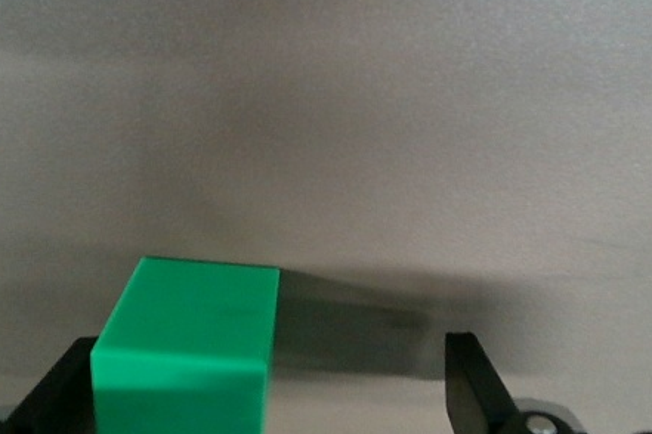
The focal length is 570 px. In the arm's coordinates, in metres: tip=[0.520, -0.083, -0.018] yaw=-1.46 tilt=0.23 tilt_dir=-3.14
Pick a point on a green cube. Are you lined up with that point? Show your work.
Green cube: pixel (182, 355)
Going straight down, the gripper lands at: (278, 344)
Gap right in the image ≈ -0.014 m
Gap up in the image ≈ 0.035 m
Image right, in the arm's axes = (cos(yaw), sin(yaw)) = (cos(-1.46), sin(-1.46)) = (0.111, -0.994)
Image up, in the arm's axes = (-sin(yaw), cos(yaw)) = (0.994, 0.111)
Move = gap right × image right + gap up × image up = -0.014 × (0.111, -0.994) + 0.035 × (0.994, 0.111) = (0.033, 0.018) m
Goal = tip + move = (0.520, -0.083) + (0.033, 0.018) = (0.553, -0.065) m
Length of the move = √(0.033² + 0.018²) = 0.038 m
Lined up (within 0.02 m)? 0.038 ≥ 0.02, so no
